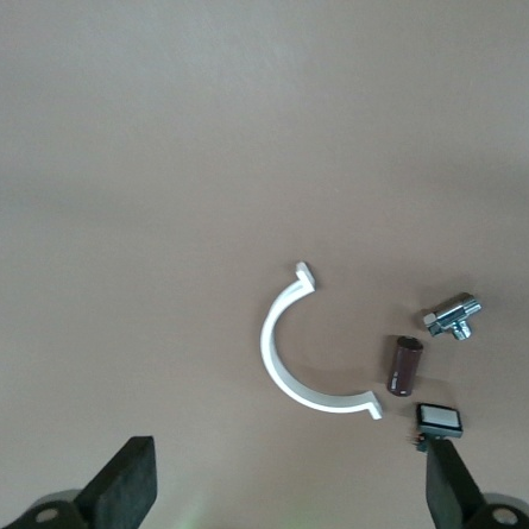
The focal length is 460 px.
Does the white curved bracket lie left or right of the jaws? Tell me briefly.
My answer: right.
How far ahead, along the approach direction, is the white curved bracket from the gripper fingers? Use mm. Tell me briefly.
Roughly 360 millimetres ahead of the tips.
